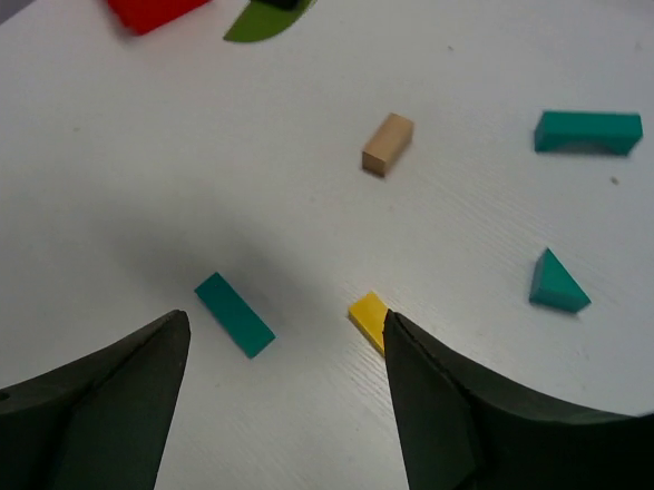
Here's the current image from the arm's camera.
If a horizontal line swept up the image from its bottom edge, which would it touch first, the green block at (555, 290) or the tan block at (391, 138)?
the green block
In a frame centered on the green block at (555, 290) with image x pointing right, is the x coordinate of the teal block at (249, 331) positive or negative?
negative
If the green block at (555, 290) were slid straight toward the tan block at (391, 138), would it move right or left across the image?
left
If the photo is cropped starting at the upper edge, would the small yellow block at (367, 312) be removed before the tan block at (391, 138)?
no
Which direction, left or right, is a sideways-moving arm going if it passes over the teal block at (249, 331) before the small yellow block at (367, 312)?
right
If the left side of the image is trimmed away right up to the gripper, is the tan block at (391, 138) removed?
no
